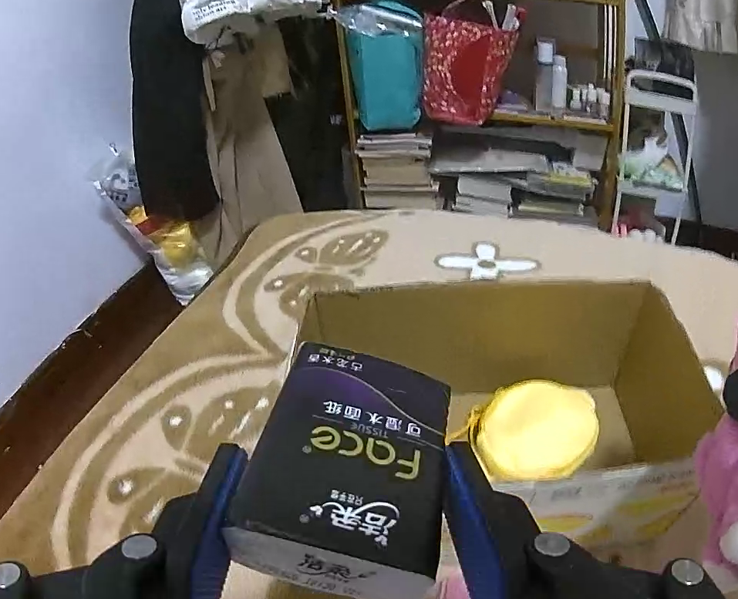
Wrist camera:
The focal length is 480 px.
What's the depth to point (x=716, y=172)? Answer in mm.
=> roughly 1176 mm
For this image, is the camera closer to point (x=244, y=149) or not, when compared with point (x=658, y=496)?
=> no
Of point (x=36, y=273) and point (x=338, y=136), which lies nearer to the camera?
=> point (x=36, y=273)
Which has the larger distance to the camera, point (x=671, y=60) or point (x=155, y=395)?
=> point (x=671, y=60)
